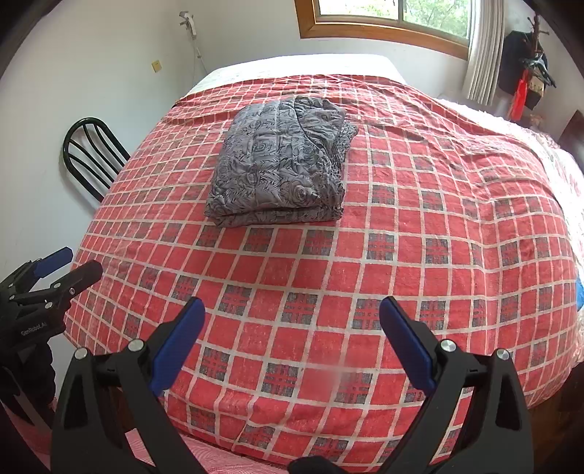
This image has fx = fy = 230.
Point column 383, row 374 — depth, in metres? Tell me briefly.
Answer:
Relative to the camera, point column 383, row 374 sits at a depth of 0.228 m.
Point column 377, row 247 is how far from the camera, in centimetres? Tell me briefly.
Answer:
From the viewpoint of this photo, point column 377, row 247 is 31.7 cm away.
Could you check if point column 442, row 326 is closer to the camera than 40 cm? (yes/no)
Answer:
Yes.
